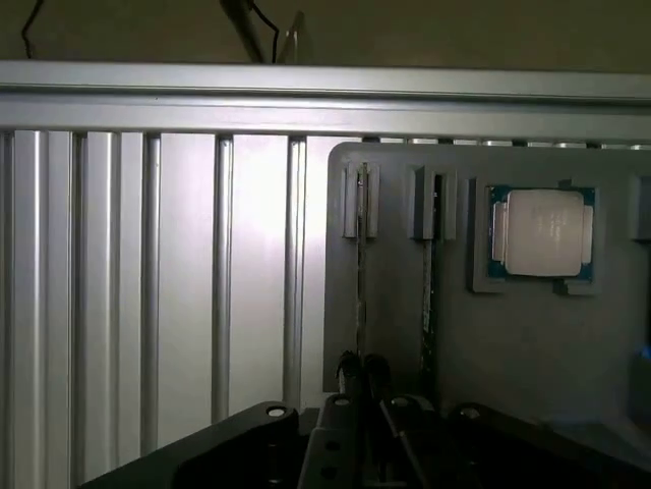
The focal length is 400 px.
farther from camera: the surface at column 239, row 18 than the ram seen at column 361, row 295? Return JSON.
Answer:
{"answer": true}
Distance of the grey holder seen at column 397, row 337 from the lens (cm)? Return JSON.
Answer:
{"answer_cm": 20.7}
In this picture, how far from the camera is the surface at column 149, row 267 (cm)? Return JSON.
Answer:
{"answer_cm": 21.9}
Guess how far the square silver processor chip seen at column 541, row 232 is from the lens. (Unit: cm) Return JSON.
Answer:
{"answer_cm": 19.3}
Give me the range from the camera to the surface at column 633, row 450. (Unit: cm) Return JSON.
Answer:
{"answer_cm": 19.5}
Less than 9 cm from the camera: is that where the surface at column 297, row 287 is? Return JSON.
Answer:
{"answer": false}
